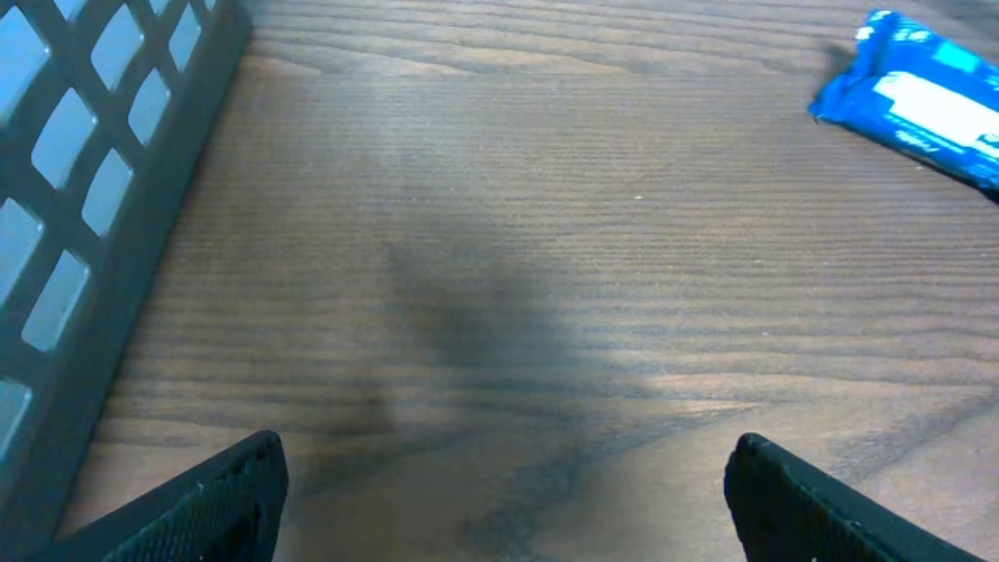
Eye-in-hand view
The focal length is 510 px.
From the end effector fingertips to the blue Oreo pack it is 0.277 m.
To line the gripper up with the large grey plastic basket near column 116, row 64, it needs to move 0.112 m left.
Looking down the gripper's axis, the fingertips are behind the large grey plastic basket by 0.088 m.
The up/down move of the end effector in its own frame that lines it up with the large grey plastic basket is 0.065 m up.
